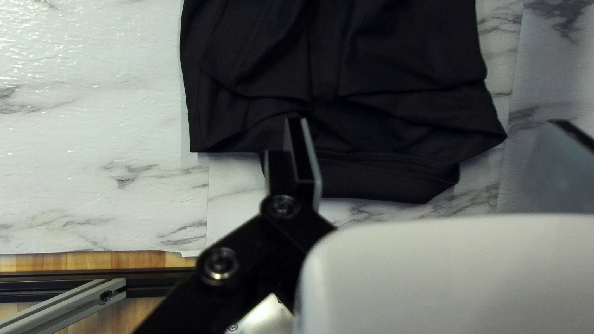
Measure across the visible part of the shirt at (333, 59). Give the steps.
True size ≈ 27.9 cm
Opposite edges: (181, 59), (482, 59)
Apparent size = 482 - 181 = 301 px
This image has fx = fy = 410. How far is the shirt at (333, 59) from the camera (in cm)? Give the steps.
Depth = focal length × true size / apparent size = 410 × 27.9 / 301 = 38.0 cm
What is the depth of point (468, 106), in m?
0.38
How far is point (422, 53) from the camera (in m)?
0.38
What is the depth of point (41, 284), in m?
0.38
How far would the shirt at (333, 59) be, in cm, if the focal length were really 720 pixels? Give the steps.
Depth = focal length × true size / apparent size = 720 × 27.9 / 301 = 66.7 cm
